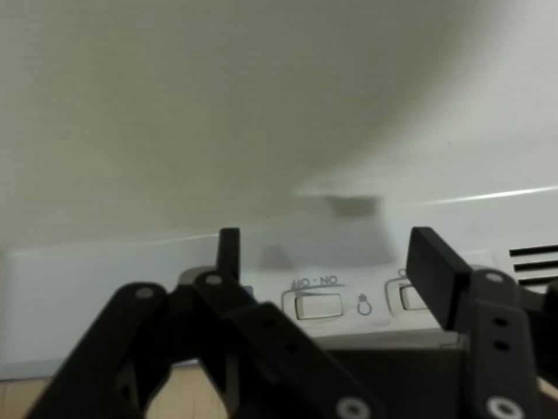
Prompt: Depth reading at the pale rocker switch near column 319, row 305? Tell me briefly.
Response: Estimated at 20.0 cm.

Prompt: Measure the surface at column 172, row 308 to the pale rocker switch near column 319, row 305, straight line. Tell me briefly.
Response: Estimated: 9.9 cm.

Prompt: What's the z-distance of the range hood near column 137, row 117 from the camera? Tell me briefly.
Response: Approximately 16.5 cm.

